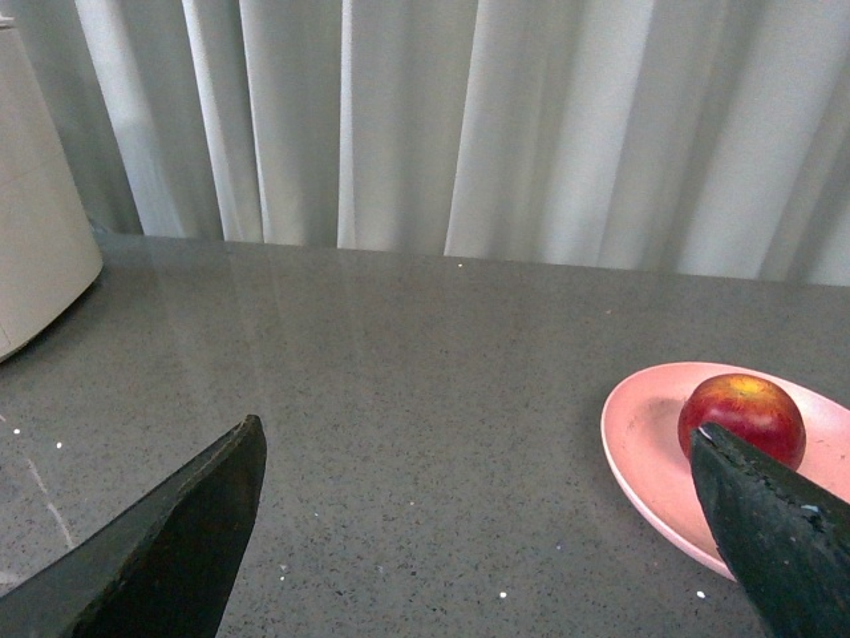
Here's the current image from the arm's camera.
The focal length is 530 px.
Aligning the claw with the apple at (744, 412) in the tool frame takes 0.214 m right and 0.164 m down.
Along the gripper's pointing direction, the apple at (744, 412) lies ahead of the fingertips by 0.208 m.
